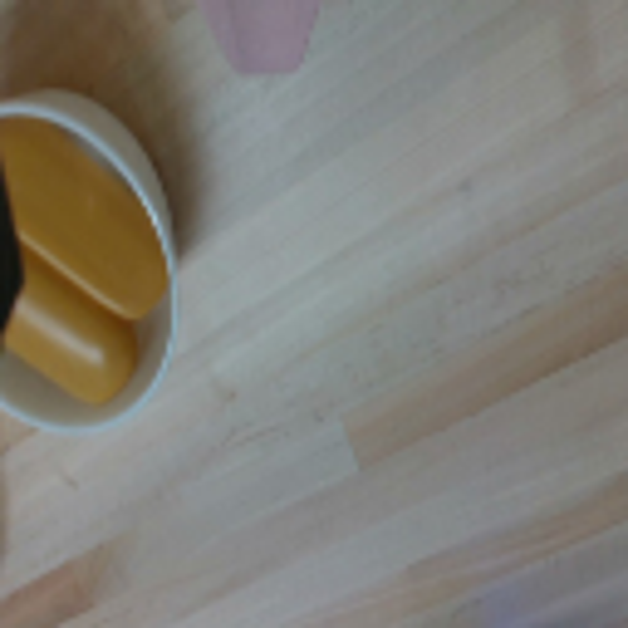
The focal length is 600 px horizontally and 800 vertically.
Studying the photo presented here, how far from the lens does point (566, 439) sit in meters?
0.339

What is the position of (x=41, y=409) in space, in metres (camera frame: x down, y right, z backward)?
(0.034, -0.128, -0.285)

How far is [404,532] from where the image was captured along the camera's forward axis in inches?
14.36

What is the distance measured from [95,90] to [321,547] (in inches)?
9.05

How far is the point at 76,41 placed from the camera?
26.3 centimetres

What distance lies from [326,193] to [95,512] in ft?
0.666

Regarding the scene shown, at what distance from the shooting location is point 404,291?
306 millimetres

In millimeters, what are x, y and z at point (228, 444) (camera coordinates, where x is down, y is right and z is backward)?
(56, -49, -343)

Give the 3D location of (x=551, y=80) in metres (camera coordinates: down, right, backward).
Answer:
(-0.076, 0.104, -0.268)

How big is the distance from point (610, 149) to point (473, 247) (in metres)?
0.068

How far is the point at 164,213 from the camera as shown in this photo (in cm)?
27.4

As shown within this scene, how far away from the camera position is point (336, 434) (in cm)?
33.9

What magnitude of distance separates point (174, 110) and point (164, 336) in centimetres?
7.7

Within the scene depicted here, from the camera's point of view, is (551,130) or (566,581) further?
(566,581)

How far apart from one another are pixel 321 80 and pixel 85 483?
0.220m

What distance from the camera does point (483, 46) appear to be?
264mm

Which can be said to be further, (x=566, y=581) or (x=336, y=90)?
(x=566, y=581)

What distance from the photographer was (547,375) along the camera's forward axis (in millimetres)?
324

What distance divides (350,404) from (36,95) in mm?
188

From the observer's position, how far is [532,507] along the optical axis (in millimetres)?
354
